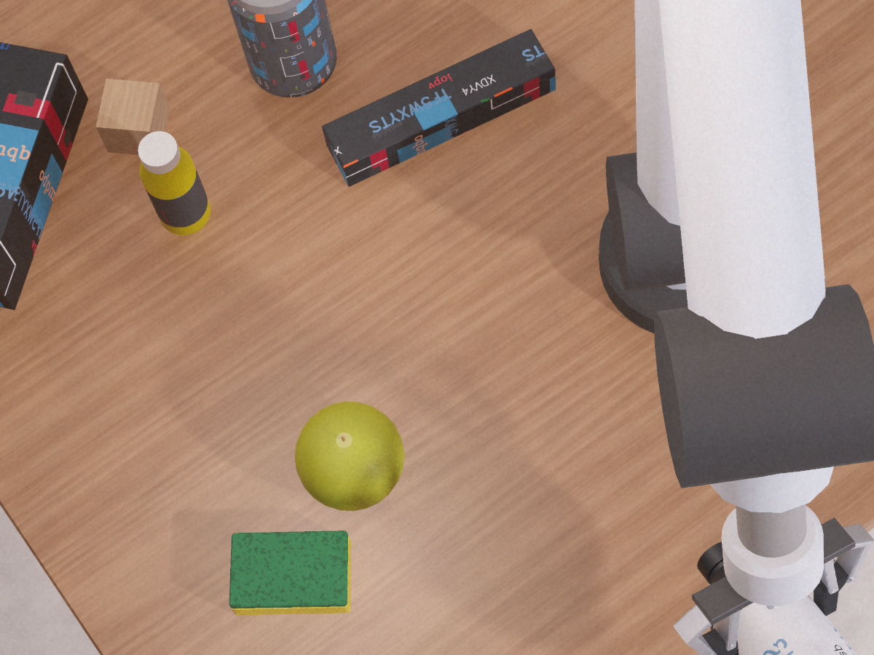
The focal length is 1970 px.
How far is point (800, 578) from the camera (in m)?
1.216
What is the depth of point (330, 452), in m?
1.435
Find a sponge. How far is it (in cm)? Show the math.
Pixel: (290, 573)
Endpoints: (230, 574), (350, 571)
Apparent size = sqrt((350 - 230)**2 + (574 - 571)**2) = 120 px
Physical size ~ 8.9 cm
Depth = focal length * physical size / apparent size = 1970 * 8.9 / 120 = 146.1 cm
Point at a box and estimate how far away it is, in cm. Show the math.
Pixel: (440, 107)
Endpoints: (333, 157), (548, 57)
Apparent size = sqrt((548 - 333)**2 + (157 - 57)**2) = 237 px
Physical size ~ 19.3 cm
Depth = focal length * physical size / apparent size = 1970 * 19.3 / 237 = 160.4 cm
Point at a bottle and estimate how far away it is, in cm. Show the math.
Pixel: (172, 184)
Endpoints: (148, 193), (196, 172)
Apparent size = sqrt((196 - 148)**2 + (193 - 172)**2) = 52 px
Physical size ~ 4.1 cm
Depth = focal length * physical size / apparent size = 1970 * 4.1 / 52 = 155.3 cm
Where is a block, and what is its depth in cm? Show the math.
Pixel: (130, 114)
Endpoints: (129, 154), (136, 81)
Apparent size = sqrt((136 - 129)**2 + (154 - 81)**2) = 73 px
Physical size ~ 6.1 cm
Depth = focal length * physical size / apparent size = 1970 * 6.1 / 73 = 164.6 cm
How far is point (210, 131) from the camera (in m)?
1.625
